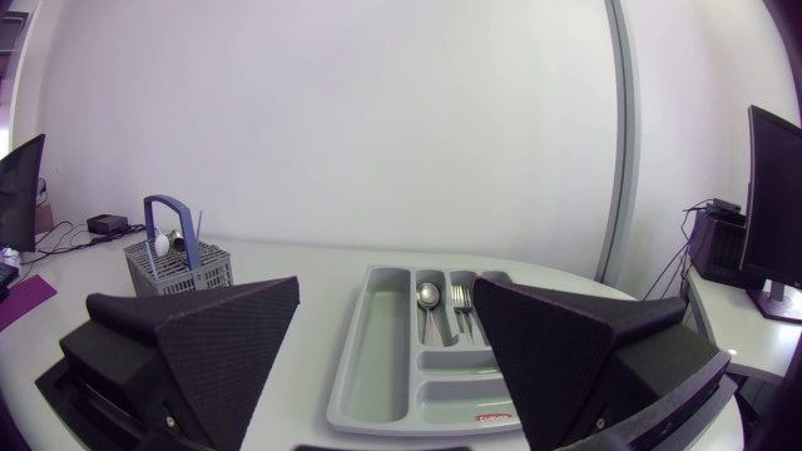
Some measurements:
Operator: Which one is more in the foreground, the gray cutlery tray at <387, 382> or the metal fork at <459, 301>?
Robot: the gray cutlery tray
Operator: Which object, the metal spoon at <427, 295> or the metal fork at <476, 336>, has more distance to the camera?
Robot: the metal spoon
